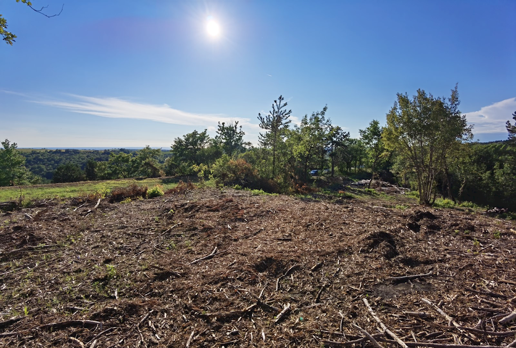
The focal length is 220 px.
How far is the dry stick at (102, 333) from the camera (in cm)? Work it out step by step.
Edges: (92, 339), (116, 326)
Physical span ≈ 34.6 cm
Apparent span = sqrt((116 - 92)^2 + (339 - 326)^2) = 27 px
Distance = focal length * physical span / apparent span = 220 * 34.6 / 27 = 281.9 cm
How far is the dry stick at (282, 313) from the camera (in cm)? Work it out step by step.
Edges: (290, 305), (274, 322)
Physical span ≈ 32.8 cm
Apparent span = sqrt((290 - 274)^2 + (322 - 305)^2) = 23 px
Distance = focal length * physical span / apparent span = 220 * 32.8 / 23 = 313.7 cm
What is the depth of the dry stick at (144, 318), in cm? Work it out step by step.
Edges: (152, 309), (137, 326)
Physical span ≈ 32.6 cm
Apparent span = sqrt((152 - 137)^2 + (326 - 309)^2) = 23 px
Distance = focal length * physical span / apparent span = 220 * 32.6 / 23 = 311.8 cm
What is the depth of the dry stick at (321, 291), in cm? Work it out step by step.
Edges: (326, 282), (315, 303)
Physical span ≈ 36.2 cm
Apparent span = sqrt((326 - 315)^2 + (303 - 282)^2) = 24 px
Distance = focal length * physical span / apparent span = 220 * 36.2 / 24 = 331.8 cm
